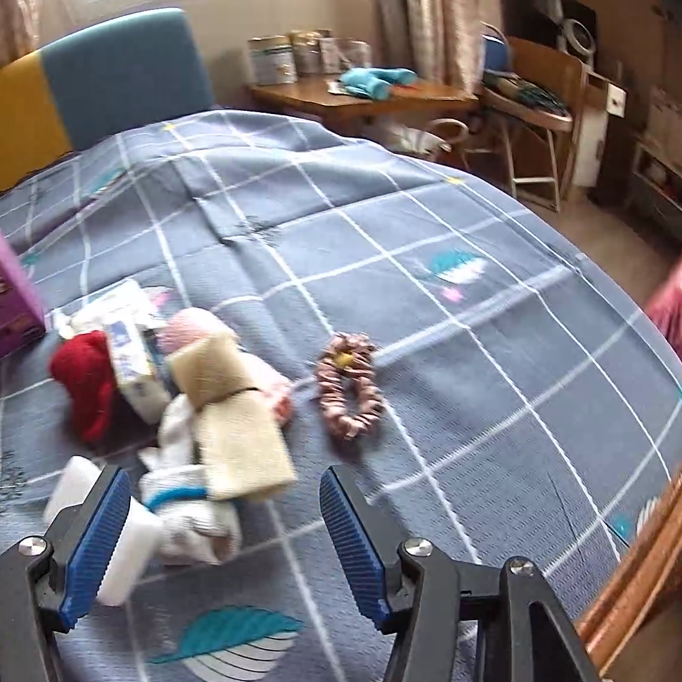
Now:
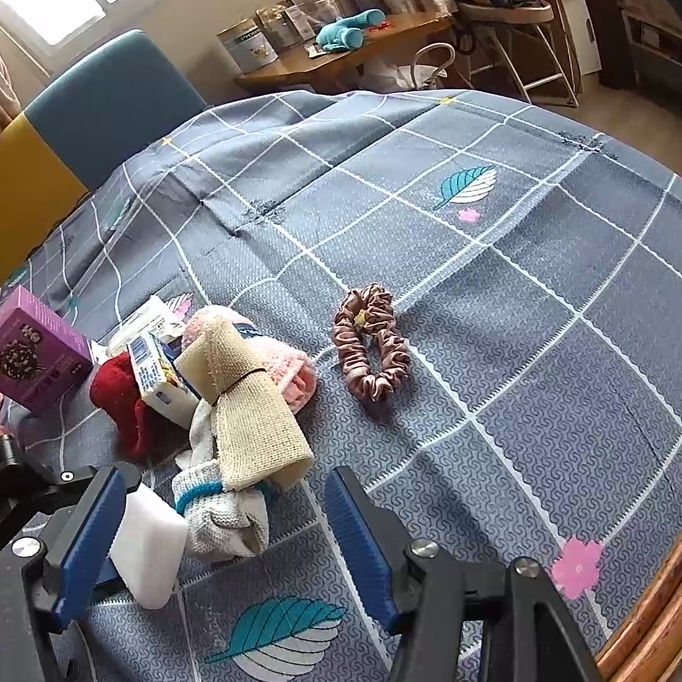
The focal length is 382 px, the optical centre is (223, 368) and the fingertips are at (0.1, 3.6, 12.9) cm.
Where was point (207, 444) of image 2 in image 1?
[184, 448]
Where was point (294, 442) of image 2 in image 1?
[281, 464]
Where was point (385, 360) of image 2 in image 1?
[362, 406]
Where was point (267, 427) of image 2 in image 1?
[258, 446]
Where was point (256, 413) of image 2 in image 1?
[247, 429]
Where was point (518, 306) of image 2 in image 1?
[480, 386]
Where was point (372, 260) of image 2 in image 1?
[357, 308]
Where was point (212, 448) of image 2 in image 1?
[192, 453]
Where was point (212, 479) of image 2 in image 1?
[194, 485]
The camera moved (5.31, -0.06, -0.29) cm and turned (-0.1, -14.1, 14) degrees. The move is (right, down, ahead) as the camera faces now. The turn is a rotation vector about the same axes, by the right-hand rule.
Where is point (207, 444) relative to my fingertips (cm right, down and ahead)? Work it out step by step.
In image 1: (184, 448)
Lens distortion: small
Without the rotation = (184, 448) rotated by (0.1, 14.1, -14) degrees = (298, 444)
Disparity in x = 298 - 207 = 91 px
Pixels from centre = 298 - 223 = 75 px
Depth = (focal length × move right - pixels from centre × move ahead) / disparity = (382 × 5.31 - 75 × (-0.29)) / 91 = (2028.42 - (-21.75)) / 91 = 2050.17 / 91 = 22.5 cm
Right of the camera = (x - centre x) × depth / focal length = (207 - 223) × 22.5 / 382 = -0.9 cm
Down from the camera = (y - centre y) × depth / focal length = (444 - 368) × 22.5 / 382 = 4.5 cm
Offset = (right, down, depth) - fingertips = (-0.9, 4.5, 22.5) - (0.1, 3.6, 12.9) = (-1.0, 0.9, 9.6) cm
If I closed now, would that point be between the fingertips? no
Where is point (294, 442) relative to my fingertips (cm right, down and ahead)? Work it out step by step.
In image 1: (281, 464)
Lens distortion: small
Without the rotation = (281, 464) rotated by (0.1, 14.1, -14) degrees = (406, 441)
Disparity in x = 406 - 294 = 112 px
Pixels from centre = 406 - 223 = 183 px
Depth = (focal length × move right - pixels from centre × move ahead) / disparity = (382 × 5.31 - 183 × (-0.29)) / 112 = (2028.42 - (-53.07)) / 112 = 2081.49 / 112 = 18.6 cm
Right of the camera = (x - centre x) × depth / focal length = (294 - 223) × 18.6 / 382 = 3.5 cm
Down from the camera = (y - centre y) × depth / focal length = (442 - 368) × 18.6 / 382 = 3.6 cm
Offset = (right, down, depth) - fingertips = (3.5, 3.6, 18.6) - (0.1, 3.6, 12.9) = (3.4, 0.0, 5.7) cm
If I closed now, would that point be between the fingertips? no
